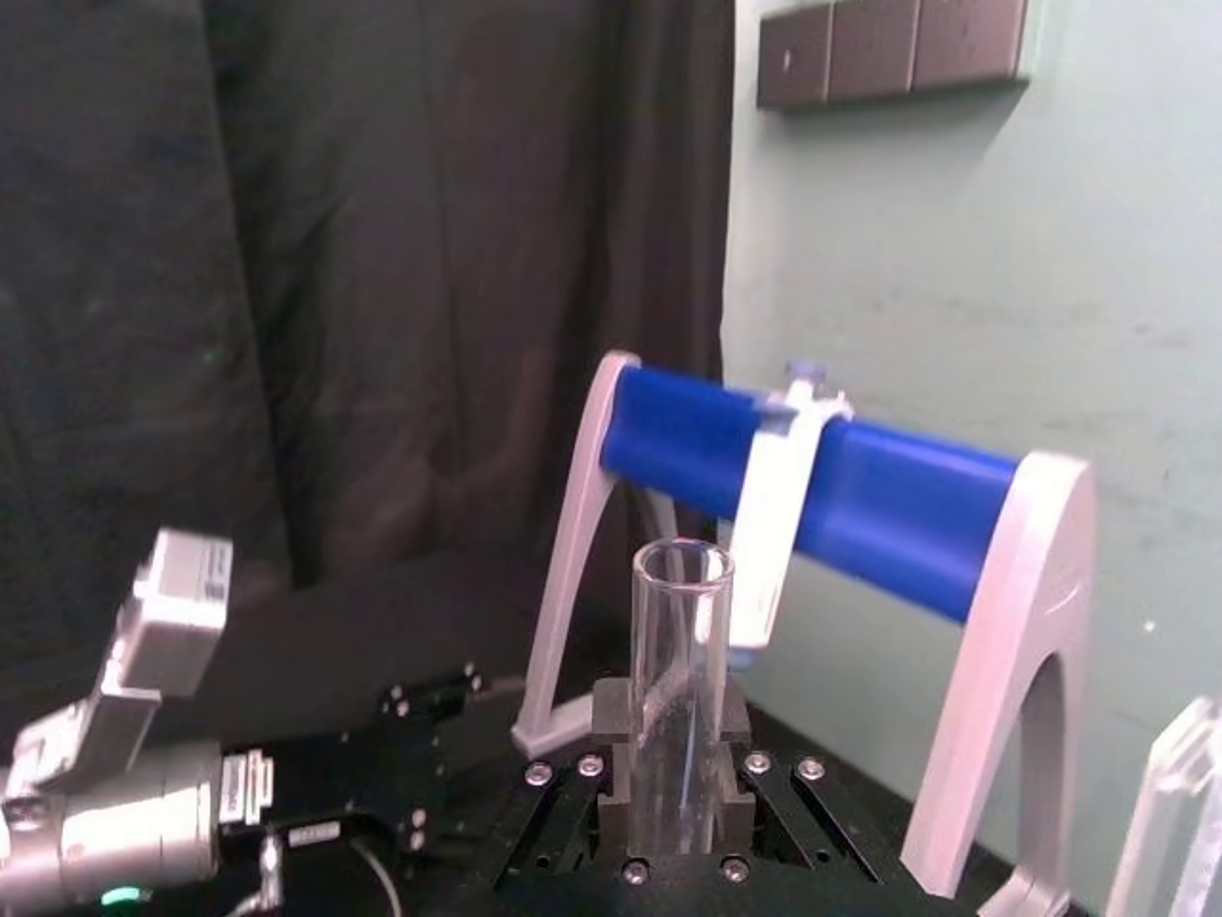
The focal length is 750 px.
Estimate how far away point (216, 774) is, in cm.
32.7
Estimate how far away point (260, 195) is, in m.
0.639
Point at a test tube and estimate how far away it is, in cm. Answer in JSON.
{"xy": [676, 671], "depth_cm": 13.1}
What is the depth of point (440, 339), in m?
0.775
